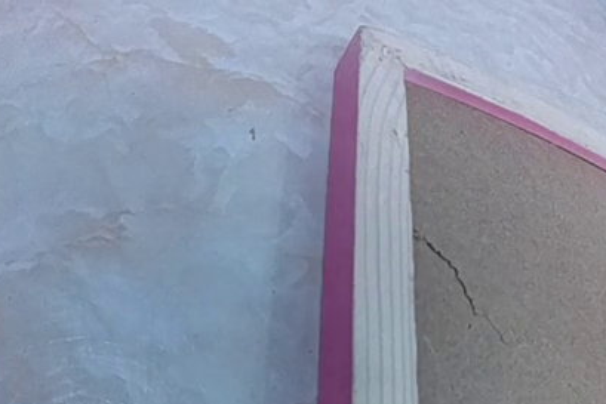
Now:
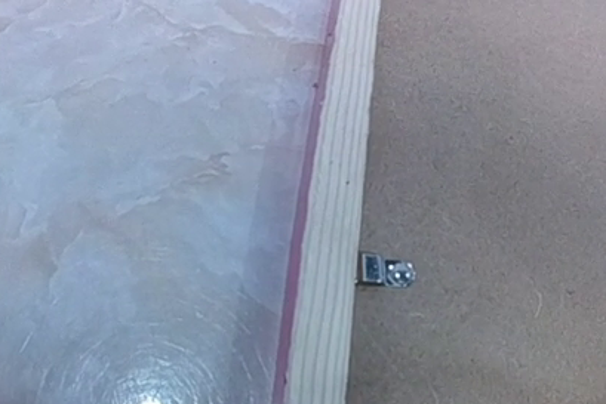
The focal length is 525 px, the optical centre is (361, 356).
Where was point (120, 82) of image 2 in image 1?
[17, 109]
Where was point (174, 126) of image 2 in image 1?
[68, 171]
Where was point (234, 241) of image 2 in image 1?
[122, 332]
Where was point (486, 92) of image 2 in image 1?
[464, 155]
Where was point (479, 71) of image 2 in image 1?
[457, 130]
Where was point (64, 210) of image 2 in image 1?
out of view
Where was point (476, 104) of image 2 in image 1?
[451, 169]
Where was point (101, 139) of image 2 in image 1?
out of view
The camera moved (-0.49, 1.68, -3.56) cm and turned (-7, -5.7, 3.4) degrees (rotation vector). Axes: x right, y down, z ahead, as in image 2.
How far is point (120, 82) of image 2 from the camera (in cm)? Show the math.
Same point in image 1: (17, 109)
Lens distortion: too large to triangulate
Estimated depth ≈ 13.9 cm
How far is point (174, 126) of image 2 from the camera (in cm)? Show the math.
Same point in image 1: (68, 171)
Lens distortion: too large to triangulate
Estimated depth ≈ 14.1 cm
